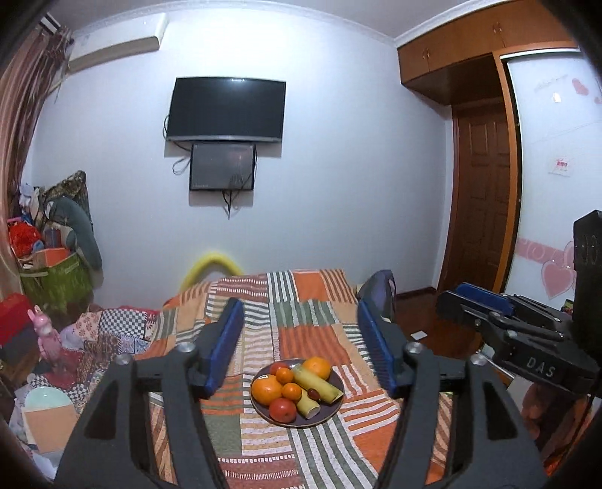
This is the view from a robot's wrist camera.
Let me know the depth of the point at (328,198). 5.3 feet, roughly.
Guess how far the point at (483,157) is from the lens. Approximately 5.0 feet.
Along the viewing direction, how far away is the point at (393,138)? About 5.5 feet from the camera.
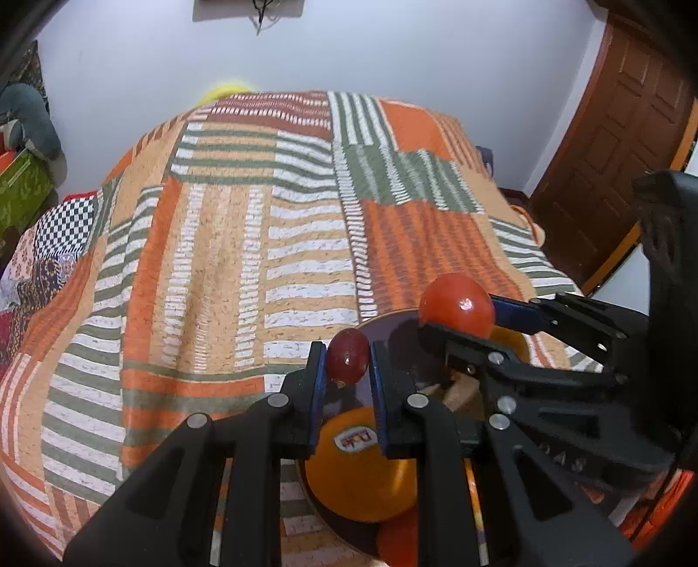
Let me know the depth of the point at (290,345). 0.6 feet, roughly.
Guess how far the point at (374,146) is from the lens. Approximately 1.2 feet.
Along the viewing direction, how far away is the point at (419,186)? About 1.1 feet from the camera.
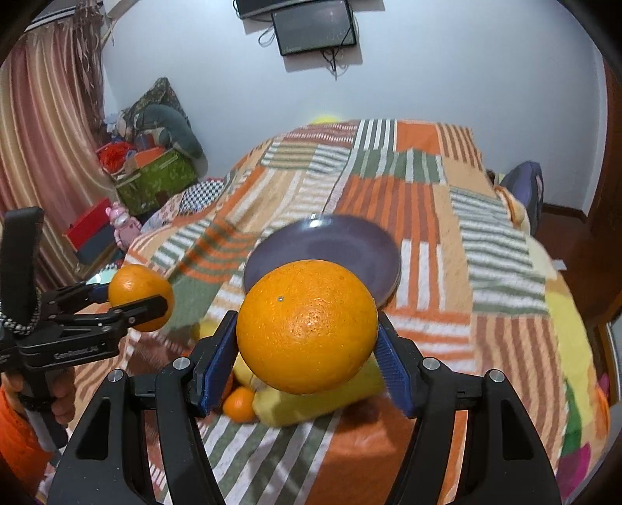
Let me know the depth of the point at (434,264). 0.9 feet, roughly.
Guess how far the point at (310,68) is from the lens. Approximately 3.2 feet.
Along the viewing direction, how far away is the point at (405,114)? About 3.4 feet from the camera.
